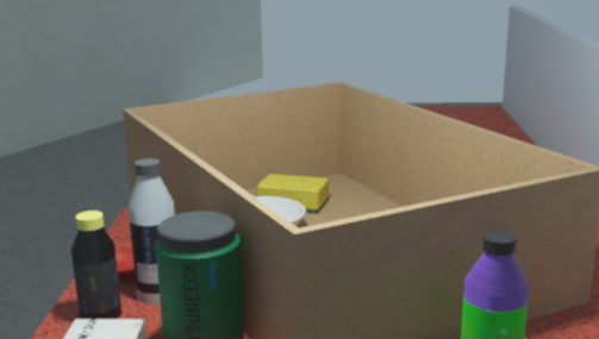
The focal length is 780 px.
<question>Estimate, in the real 3D scene, the distance from the bottle at [493, 319] to the jar at [200, 286]. In centimeters, please.</question>
<answer>29.2</answer>
<question>Estimate, in the real 3D scene, the distance from the spot at [395, 203] to the spot at [470, 286]. In centimeters, please.</question>
<answer>53.9</answer>
<question>Estimate, in the real 3D scene, the distance from the spot at [212, 217] to the spot at [294, 205]. In centimeters, please.</question>
<answer>37.3</answer>
<question>Estimate, in the real 3D scene, the distance from the spot at [594, 89] to the spot at [204, 237]. In centimeters, please.</question>
<answer>78.2</answer>
